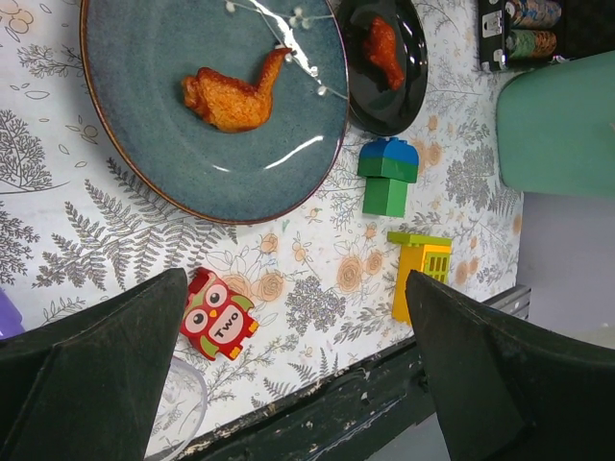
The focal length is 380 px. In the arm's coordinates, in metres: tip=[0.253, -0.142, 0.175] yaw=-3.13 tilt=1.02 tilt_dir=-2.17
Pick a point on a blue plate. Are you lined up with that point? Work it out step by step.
Blue plate: pixel (248, 177)
Where the gripper would land if it went straight down: (149, 242)
Error right in the image ≈ 0.073 m
Error up in the image ≈ 0.046 m
Image right, in the arm's axes = (cos(yaw), sin(yaw)) = (cos(-3.13), sin(-3.13)) = (-1.000, -0.012)
Image up, in the arm's axes = (-sin(yaw), cos(yaw)) = (0.012, -1.000)
Move = error right × image right + error up × image up = 0.073 × (-1.000, -0.012) + 0.046 × (0.012, -1.000) = (-0.072, -0.047) m
Goal = tip + move = (0.253, -0.142) + (-0.072, -0.047) = (0.181, -0.189) m
Distance to move = √((-0.072)² + (-0.047)²) = 0.086 m
Lined up (within 0.02 m)? 0.086 ≥ 0.02, so no
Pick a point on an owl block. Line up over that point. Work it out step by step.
Owl block: pixel (216, 324)
Where the gripper would land if it went straight down: (149, 242)
Error right in the image ≈ 0.042 m
Error up in the image ≈ -0.064 m
Image right, in the arm's axes = (cos(yaw), sin(yaw)) = (cos(-3.13), sin(-3.13)) = (-1.000, -0.012)
Image up, in the arm's axes = (-sin(yaw), cos(yaw)) = (0.012, -1.000)
Move = error right × image right + error up × image up = 0.042 × (-1.000, -0.012) + (-0.064) × (0.012, -1.000) = (-0.043, 0.063) m
Goal = tip + move = (0.253, -0.142) + (-0.043, 0.063) = (0.210, -0.079) m
Distance to move = √((-0.043)² + 0.063²) = 0.076 m
Lined up before moving (within 0.02 m)? 0.076 ≥ 0.02, so no
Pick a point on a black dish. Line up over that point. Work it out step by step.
Black dish: pixel (385, 110)
Where the gripper would land if it went straight down: (149, 242)
Error right in the image ≈ 0.243 m
Error up in the image ≈ 0.121 m
Image right, in the arm's axes = (cos(yaw), sin(yaw)) = (cos(-3.13), sin(-3.13)) = (-1.000, -0.012)
Image up, in the arm's axes = (-sin(yaw), cos(yaw)) = (0.012, -1.000)
Move = error right × image right + error up × image up = 0.243 × (-1.000, -0.012) + 0.121 × (0.012, -1.000) = (-0.242, -0.124) m
Goal = tip + move = (0.253, -0.142) + (-0.242, -0.124) = (0.011, -0.266) m
Distance to move = √((-0.242)² + (-0.124)²) = 0.272 m
Lined up before moving (within 0.02 m)? 0.272 ≥ 0.02, so no
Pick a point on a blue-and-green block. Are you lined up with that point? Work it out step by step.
Blue-and-green block: pixel (385, 192)
Where the gripper would land if it went straight down: (149, 242)
Error right in the image ≈ 0.230 m
Error up in the image ≈ 0.035 m
Image right, in the arm's axes = (cos(yaw), sin(yaw)) = (cos(-3.13), sin(-3.13)) = (-1.000, -0.012)
Image up, in the arm's axes = (-sin(yaw), cos(yaw)) = (0.012, -1.000)
Move = error right × image right + error up × image up = 0.230 × (-1.000, -0.012) + 0.035 × (0.012, -1.000) = (-0.230, -0.038) m
Goal = tip + move = (0.253, -0.142) + (-0.230, -0.038) = (0.023, -0.180) m
Distance to move = √((-0.230)² + (-0.038)²) = 0.233 m
Lined up (within 0.02 m)? 0.233 ≥ 0.02, so no
